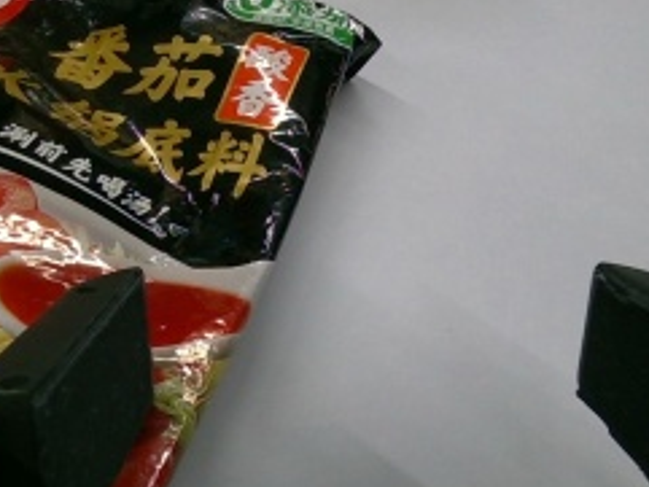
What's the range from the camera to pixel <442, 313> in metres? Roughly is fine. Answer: 0.15 m
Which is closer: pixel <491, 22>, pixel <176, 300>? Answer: Pixel <176, 300>
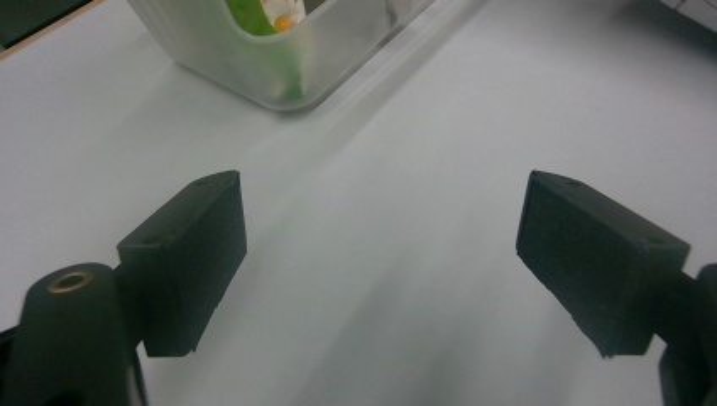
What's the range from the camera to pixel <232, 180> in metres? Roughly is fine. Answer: 0.10 m
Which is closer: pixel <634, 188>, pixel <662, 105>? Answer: Pixel <634, 188>
